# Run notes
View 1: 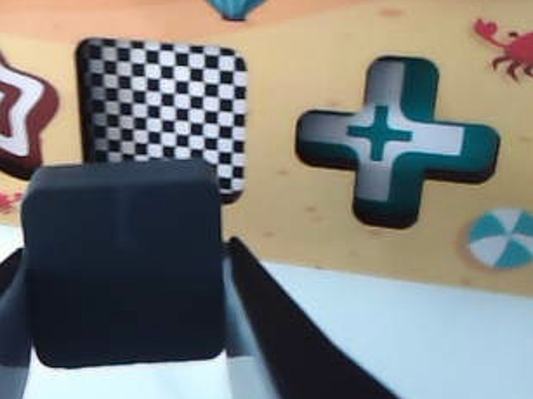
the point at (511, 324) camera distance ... 6.5 inches
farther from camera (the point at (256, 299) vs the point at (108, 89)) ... The point at (108, 89)
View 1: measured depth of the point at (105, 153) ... 6.2 inches
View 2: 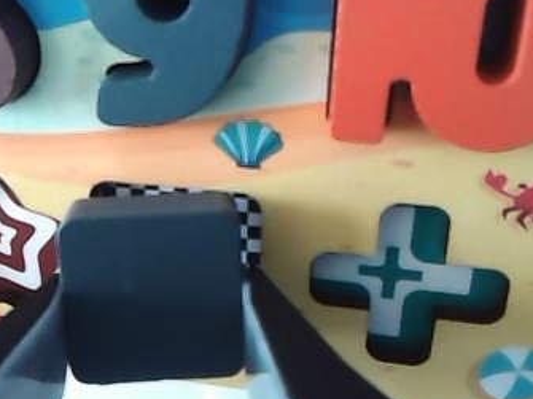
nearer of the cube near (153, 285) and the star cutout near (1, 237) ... The cube
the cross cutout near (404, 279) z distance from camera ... 5.6 inches
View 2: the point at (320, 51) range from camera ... 4.7 inches
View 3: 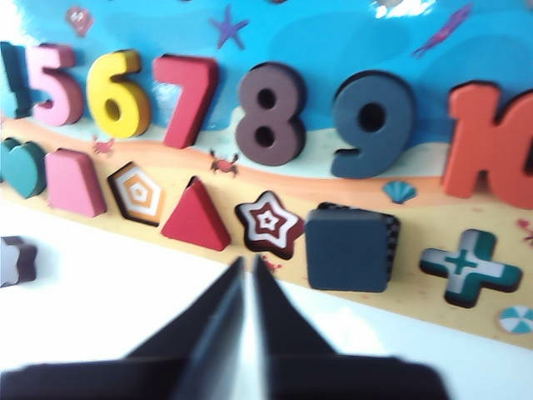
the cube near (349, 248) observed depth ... 5.8 inches
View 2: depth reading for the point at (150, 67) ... 4.7 inches
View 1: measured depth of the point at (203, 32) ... 5.5 inches
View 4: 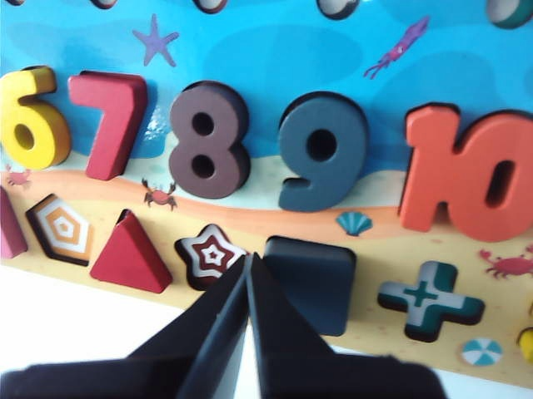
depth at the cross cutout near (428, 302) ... 5.5 inches
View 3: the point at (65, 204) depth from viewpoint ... 8.2 inches
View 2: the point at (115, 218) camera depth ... 4.7 inches
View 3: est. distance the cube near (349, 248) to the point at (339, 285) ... 0.6 inches
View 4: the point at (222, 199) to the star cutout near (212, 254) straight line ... 1.2 inches
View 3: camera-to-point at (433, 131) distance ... 5.2 inches
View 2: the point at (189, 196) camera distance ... 5.1 inches
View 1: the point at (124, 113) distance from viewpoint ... 6.0 inches
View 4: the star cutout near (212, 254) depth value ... 6.2 inches
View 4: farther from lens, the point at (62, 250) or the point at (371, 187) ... The point at (62, 250)
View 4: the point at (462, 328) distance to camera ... 5.3 inches
